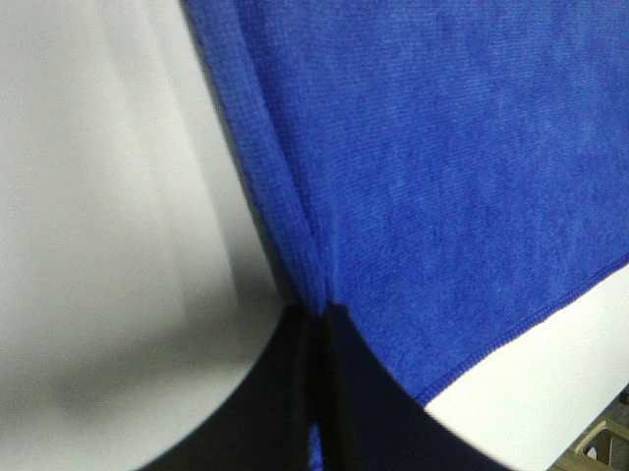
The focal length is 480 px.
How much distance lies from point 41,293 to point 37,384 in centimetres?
1.8

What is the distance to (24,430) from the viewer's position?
9.4cm

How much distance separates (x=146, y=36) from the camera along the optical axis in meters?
0.098

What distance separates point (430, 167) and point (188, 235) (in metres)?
0.083

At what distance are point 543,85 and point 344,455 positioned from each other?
6.74 inches

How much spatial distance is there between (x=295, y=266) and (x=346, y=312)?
17mm

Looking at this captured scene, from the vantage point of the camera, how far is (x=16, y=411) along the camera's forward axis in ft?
0.304

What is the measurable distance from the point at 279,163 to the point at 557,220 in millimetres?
147

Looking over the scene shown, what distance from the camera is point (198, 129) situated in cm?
10.7

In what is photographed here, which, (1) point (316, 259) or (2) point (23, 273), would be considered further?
(1) point (316, 259)

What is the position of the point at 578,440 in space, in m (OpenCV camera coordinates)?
(0.144, 0.123, 0.266)

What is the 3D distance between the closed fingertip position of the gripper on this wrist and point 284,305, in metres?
0.012

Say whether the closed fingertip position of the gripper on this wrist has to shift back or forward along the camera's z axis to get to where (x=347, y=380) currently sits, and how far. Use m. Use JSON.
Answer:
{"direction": "back", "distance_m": 0.038}

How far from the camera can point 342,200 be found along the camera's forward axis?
13.3cm

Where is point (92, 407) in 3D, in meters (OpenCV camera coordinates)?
(-0.045, 0.040, 0.101)

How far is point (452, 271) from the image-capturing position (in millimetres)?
169

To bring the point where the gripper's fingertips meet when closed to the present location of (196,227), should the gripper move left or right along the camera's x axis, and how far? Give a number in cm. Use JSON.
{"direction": "left", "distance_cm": 2.6}

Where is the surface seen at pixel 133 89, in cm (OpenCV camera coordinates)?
(-3.6, -2.5, 9.8)

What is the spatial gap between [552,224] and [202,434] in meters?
0.184

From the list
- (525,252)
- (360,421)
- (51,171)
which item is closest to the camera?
(360,421)

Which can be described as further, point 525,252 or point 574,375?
point 574,375

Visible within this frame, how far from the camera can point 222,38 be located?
105 millimetres

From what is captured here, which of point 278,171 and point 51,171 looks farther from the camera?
point 278,171

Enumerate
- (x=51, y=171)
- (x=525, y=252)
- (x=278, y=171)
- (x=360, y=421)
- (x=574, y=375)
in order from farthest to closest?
(x=574, y=375)
(x=525, y=252)
(x=278, y=171)
(x=51, y=171)
(x=360, y=421)

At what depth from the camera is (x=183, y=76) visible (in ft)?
0.340

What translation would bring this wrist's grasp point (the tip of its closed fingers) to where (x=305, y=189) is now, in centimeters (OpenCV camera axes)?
(-0.2, -3.8, 0.1)

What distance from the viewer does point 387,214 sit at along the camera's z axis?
0.478 feet
